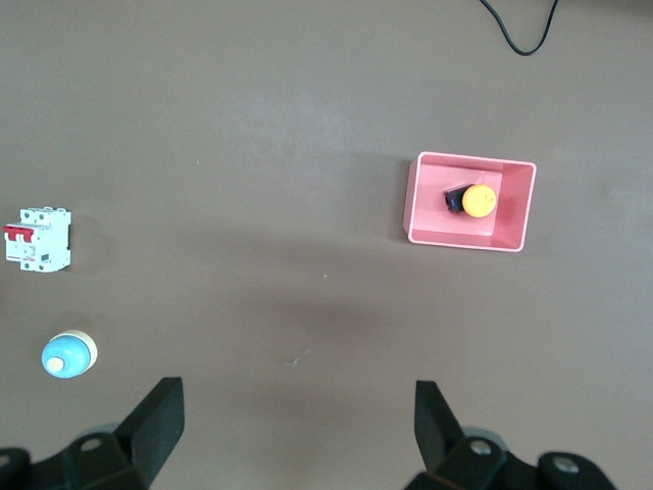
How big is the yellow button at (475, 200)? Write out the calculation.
Physical size ≈ 4.0 cm
Opposite edges: (462, 200), (496, 200)
Size in pixels = 496 − 462 = 34 px
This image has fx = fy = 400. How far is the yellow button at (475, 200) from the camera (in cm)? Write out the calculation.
Distance from the camera = focal length × physical size / size in pixels = 400 × 4.0 / 34 = 47.1 cm
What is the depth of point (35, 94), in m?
0.500
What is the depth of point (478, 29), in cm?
50.2
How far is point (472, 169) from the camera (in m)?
0.531
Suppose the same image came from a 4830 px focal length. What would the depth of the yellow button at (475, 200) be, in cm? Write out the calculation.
Distance from the camera = focal length × physical size / size in pixels = 4830 × 4.0 / 34 = 568.2 cm
